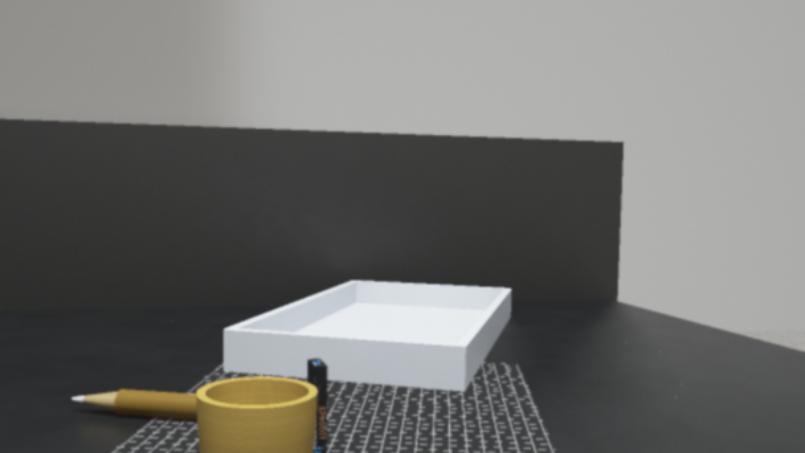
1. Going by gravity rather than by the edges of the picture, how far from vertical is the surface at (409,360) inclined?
Around 0 deg.
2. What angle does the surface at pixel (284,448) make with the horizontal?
Around 85 deg.
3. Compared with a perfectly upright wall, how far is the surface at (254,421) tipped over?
Around 1 deg.
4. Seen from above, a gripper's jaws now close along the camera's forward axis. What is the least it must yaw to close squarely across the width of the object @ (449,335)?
Around 77 deg.
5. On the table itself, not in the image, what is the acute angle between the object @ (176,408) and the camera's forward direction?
Around 82 deg.
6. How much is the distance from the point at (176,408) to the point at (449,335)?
Around 14.0 in.
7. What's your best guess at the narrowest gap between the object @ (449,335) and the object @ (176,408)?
Around 4.9 in.
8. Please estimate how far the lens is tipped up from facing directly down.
Around 87 deg.
